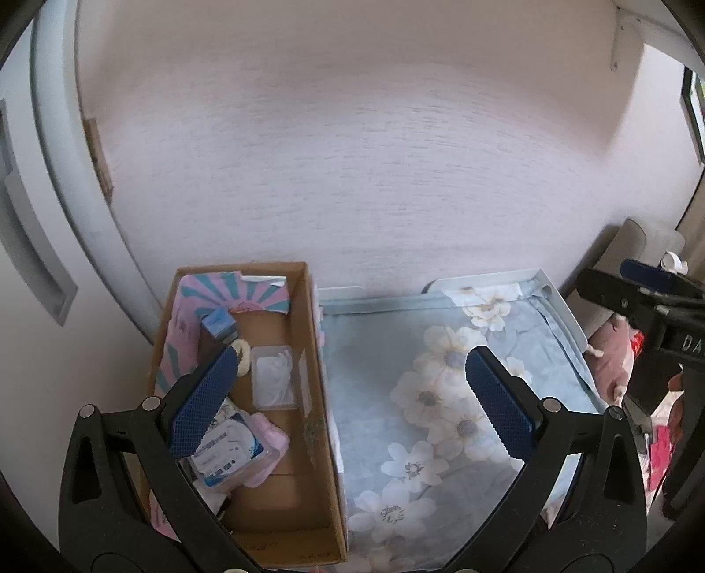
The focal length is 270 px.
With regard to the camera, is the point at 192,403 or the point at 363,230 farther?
the point at 363,230

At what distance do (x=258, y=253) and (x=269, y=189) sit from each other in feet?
0.298

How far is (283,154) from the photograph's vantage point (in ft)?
0.817

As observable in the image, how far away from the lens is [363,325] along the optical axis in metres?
0.406

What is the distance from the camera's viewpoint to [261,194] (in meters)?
0.277

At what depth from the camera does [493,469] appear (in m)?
0.255

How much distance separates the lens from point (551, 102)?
0.701ft

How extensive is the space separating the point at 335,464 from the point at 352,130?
1.014 ft

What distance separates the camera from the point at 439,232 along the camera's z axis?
346mm

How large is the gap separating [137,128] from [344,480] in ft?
1.440

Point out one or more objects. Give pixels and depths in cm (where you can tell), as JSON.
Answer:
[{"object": "cream ring", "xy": [243, 355]}, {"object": "floral blue cloth", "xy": [440, 396], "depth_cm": 33.3}, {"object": "cardboard box", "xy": [313, 396], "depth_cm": 25.0}, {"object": "small blue box", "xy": [218, 321], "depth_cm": 35.1}, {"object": "floss-pick pack", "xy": [226, 449], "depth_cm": 20.8}, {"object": "clear plastic case", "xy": [273, 381]}]

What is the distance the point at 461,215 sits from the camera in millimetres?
331

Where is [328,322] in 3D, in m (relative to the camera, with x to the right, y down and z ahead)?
(-0.028, 0.067, 0.401)

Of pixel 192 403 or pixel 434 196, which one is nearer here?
pixel 192 403

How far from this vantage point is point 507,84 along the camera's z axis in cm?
20.0

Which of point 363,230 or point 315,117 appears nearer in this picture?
point 315,117

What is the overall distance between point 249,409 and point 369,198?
29.3 cm

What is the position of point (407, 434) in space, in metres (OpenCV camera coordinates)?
(0.075, 0.194, 0.293)
